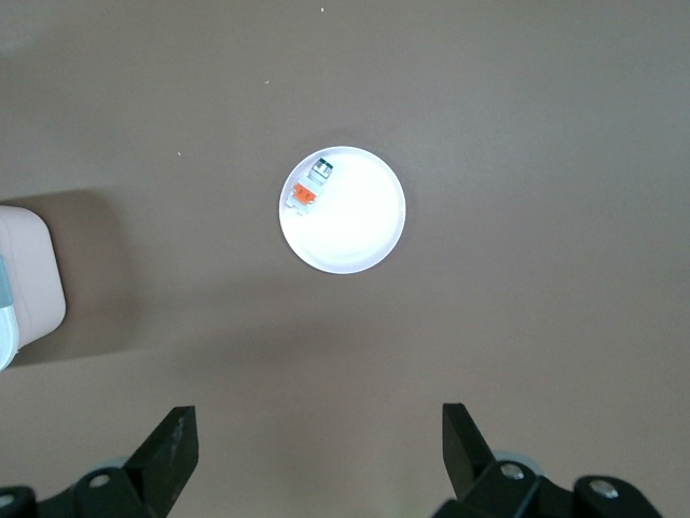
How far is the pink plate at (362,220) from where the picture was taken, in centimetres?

62.5 centimetres

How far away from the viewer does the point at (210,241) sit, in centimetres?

63.6 centimetres

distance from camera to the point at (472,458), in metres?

0.115 metres

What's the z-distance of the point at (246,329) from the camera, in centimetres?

65.1 centimetres

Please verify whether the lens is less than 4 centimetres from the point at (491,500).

No

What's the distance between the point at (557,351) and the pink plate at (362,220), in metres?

0.366 metres

